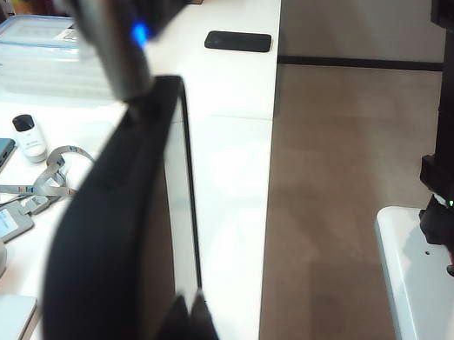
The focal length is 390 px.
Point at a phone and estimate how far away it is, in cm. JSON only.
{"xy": [232, 41], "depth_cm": 100.8}
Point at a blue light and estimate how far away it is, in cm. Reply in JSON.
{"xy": [139, 32], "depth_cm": 6.7}
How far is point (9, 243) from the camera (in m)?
0.555
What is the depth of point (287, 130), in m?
1.961
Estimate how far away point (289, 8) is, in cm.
226.0
